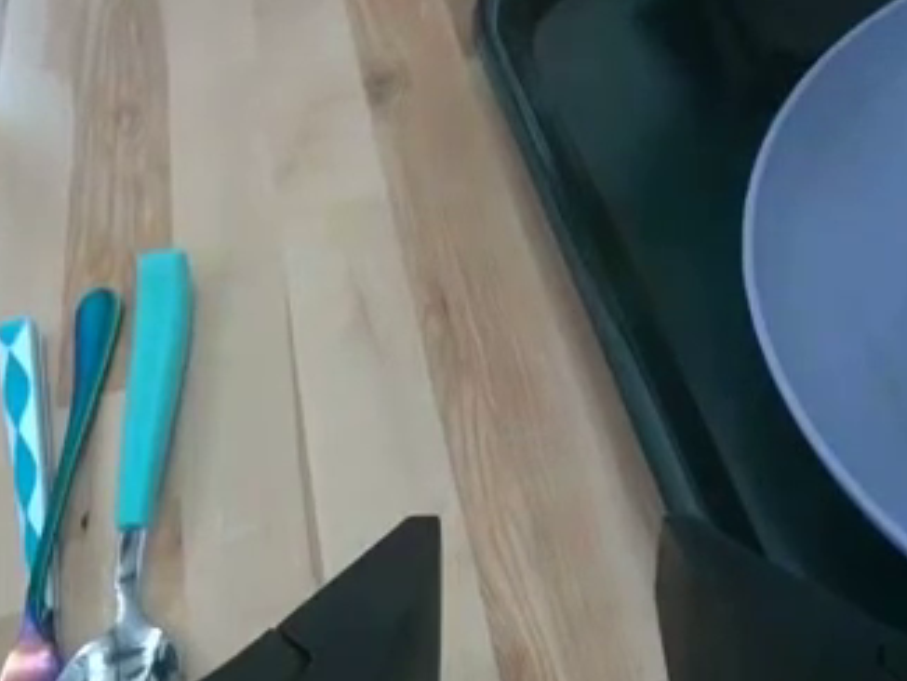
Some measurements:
(1) Once the picture is given a quarter turn to the left, is the plain teal handle @ [166, 280] positioned higher or lower than the white-and-teal striped handle @ [18, 333]?
Solution: Higher
(2) Seen from behind a backlit sign showing this photo, does the white-and-teal striped handle @ [18, 333] appear to the left or right of the plain teal handle @ [166, 280]?
Solution: Right
